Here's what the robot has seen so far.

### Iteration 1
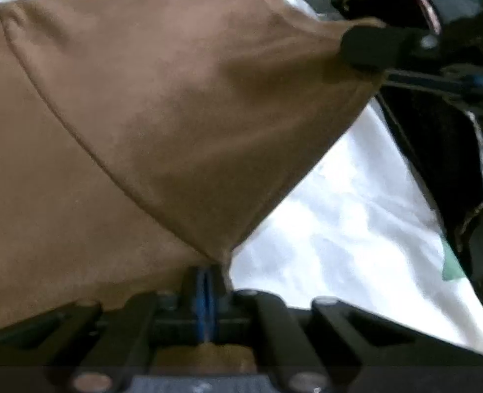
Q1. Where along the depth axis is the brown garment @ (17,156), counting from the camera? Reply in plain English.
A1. 0.144 m.

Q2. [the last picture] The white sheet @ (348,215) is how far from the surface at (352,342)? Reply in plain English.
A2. I'd say 0.157 m.

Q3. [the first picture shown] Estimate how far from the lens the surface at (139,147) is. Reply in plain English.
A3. 0.175 m from the camera.


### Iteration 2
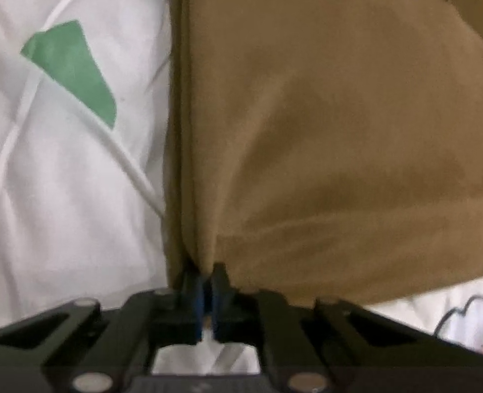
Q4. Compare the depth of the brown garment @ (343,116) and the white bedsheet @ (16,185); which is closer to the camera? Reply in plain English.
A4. The white bedsheet is closer.

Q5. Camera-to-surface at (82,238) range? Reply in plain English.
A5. Maybe 0.146 m.

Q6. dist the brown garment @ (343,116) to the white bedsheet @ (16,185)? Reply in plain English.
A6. Estimated: 0.186 m.

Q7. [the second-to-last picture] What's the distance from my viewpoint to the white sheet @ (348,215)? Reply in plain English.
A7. Roughly 0.224 m.

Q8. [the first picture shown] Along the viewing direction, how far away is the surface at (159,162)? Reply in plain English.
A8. Looks like 0.174 m.

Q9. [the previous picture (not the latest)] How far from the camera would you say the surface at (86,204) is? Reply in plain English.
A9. 0.151 m, roughly.

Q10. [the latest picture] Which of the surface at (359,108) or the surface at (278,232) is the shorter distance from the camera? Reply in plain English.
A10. Going with the surface at (278,232).

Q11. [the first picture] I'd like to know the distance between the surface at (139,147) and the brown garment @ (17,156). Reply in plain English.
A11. It's about 0.061 m.

